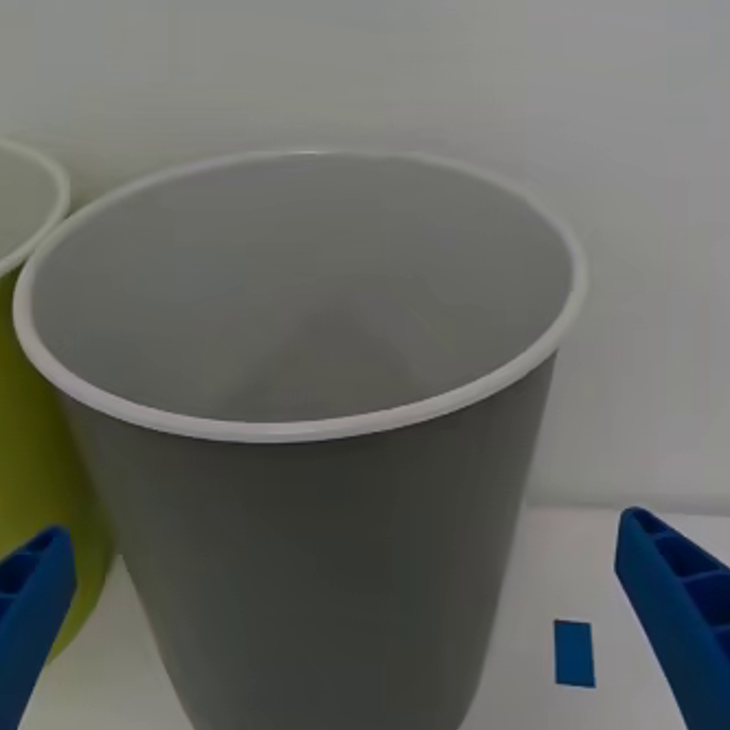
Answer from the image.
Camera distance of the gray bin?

roughly 27.5 centimetres

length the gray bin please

roughly 26.2 centimetres

